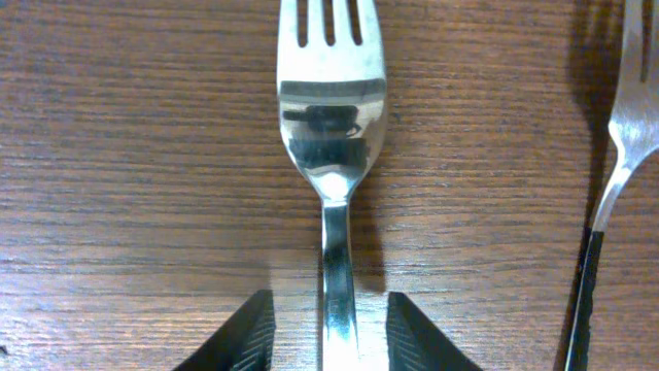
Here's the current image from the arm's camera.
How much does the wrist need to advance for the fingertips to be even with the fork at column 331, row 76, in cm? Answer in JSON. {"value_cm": 1.0}
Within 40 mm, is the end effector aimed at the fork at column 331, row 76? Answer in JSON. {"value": false}
